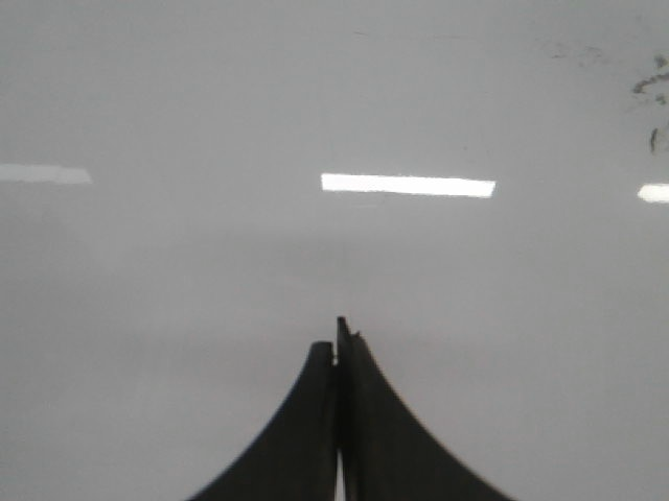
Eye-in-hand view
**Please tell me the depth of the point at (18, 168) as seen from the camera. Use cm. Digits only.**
33.8

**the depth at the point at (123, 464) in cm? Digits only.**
33.8

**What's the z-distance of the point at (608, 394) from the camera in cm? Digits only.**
31.4

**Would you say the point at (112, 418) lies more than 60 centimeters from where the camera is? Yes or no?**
No

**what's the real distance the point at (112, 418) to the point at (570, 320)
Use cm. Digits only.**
29.6

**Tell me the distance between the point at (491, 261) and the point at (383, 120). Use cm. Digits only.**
10.9

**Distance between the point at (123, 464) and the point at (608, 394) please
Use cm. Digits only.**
30.9

